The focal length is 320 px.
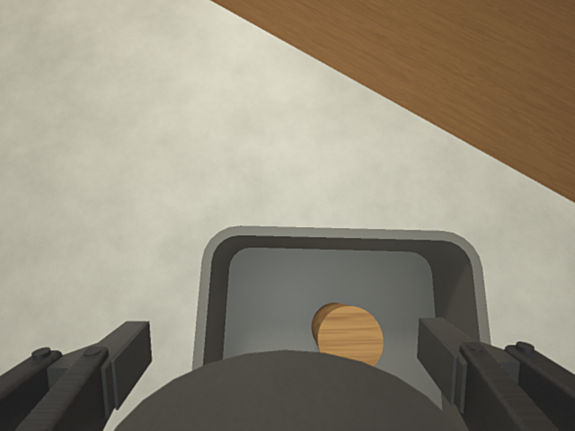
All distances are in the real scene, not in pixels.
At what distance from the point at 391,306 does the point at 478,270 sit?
0.085 meters

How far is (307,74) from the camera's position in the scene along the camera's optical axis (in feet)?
1.140

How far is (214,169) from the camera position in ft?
1.061

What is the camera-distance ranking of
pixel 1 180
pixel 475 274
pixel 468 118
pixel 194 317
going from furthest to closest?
pixel 468 118
pixel 1 180
pixel 194 317
pixel 475 274

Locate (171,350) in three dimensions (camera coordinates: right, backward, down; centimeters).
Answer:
(-10.3, -28.4, 12.0)

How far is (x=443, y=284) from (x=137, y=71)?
37.6 cm

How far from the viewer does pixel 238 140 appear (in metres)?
0.330

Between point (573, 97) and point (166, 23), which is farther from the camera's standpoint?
point (573, 97)

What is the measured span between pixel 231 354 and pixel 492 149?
1.287 meters

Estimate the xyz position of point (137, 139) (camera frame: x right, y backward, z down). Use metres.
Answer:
(-0.155, -0.332, -0.079)

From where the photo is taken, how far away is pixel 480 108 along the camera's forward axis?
124.2 cm

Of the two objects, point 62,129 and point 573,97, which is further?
point 573,97

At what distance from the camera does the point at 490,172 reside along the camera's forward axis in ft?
1.045

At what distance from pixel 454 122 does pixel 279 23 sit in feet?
2.682

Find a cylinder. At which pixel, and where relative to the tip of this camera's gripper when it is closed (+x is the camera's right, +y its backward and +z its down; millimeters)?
(348,332), offset (41, -90, 30)

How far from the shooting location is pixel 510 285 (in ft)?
0.960

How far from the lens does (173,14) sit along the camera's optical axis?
0.369m

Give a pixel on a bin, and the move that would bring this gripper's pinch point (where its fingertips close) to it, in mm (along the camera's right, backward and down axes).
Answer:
(344, 266), offset (54, -174, -1)

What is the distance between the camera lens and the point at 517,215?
308 mm
